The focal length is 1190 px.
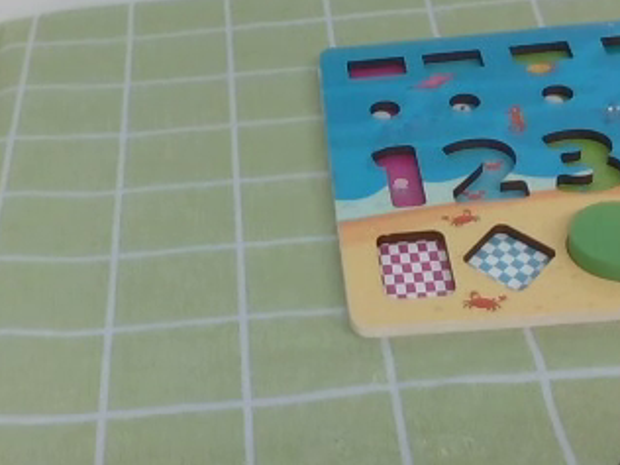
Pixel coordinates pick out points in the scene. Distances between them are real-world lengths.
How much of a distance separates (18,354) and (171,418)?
0.065m

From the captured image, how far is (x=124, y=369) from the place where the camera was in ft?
1.325

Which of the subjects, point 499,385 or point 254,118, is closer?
point 499,385

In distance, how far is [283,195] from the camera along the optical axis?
0.475 meters

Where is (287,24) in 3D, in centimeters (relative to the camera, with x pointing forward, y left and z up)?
(58.2, 1.1, 10.1)

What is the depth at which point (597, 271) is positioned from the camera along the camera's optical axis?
1.386 feet

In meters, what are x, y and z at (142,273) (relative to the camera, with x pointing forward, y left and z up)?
(0.442, 0.063, -0.015)

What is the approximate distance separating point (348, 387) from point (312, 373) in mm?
13

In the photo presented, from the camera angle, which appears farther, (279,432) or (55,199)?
(55,199)

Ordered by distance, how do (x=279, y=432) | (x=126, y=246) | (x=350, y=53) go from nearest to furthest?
(x=279, y=432)
(x=126, y=246)
(x=350, y=53)

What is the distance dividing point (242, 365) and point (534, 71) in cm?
21.0

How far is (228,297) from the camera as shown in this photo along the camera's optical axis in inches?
16.94

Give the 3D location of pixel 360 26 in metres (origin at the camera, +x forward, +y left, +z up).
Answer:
(0.576, -0.024, 0.099)

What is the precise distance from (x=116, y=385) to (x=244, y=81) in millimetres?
192

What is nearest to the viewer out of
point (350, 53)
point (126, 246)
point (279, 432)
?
point (279, 432)

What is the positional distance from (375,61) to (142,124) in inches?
4.35

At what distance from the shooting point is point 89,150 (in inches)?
19.99

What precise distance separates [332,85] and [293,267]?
12.1 centimetres

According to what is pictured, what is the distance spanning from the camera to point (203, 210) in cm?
47.0

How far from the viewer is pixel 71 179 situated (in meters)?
0.491

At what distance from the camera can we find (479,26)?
56.9 centimetres

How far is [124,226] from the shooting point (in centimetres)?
46.5
